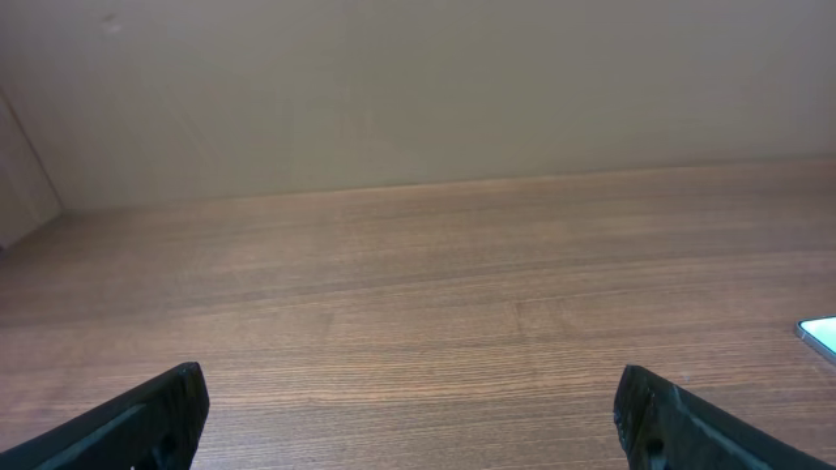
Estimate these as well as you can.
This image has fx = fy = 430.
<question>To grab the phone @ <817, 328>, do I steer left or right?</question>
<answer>right</answer>
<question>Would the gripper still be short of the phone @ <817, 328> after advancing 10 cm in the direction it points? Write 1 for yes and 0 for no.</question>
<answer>1</answer>
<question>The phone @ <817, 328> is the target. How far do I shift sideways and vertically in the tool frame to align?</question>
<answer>right 29.6 cm / down 12.7 cm</answer>
